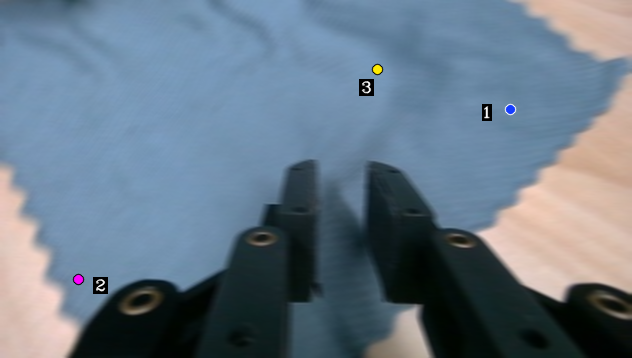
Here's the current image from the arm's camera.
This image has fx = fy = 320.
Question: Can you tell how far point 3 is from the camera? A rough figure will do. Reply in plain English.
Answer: Point 3 has a depth from the camera of 0.15 meters.

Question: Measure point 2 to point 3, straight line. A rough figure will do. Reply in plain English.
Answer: The 3D distance between point 2 and point 3 comes to 0.15 meters.

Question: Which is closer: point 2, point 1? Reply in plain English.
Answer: Of point 2 and point 1, the lower depth value goes to point 2.

